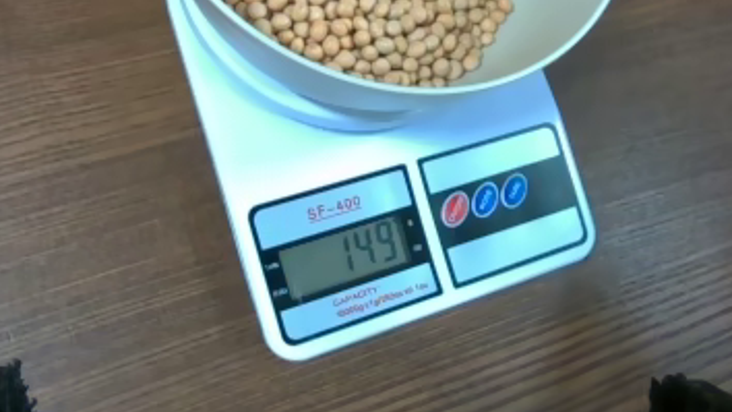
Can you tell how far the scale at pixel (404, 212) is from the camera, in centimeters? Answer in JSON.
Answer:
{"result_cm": 27.5}
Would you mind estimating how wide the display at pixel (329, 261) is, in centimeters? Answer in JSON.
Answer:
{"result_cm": 2.1}
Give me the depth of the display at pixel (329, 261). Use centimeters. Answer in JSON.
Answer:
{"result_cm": 26.5}
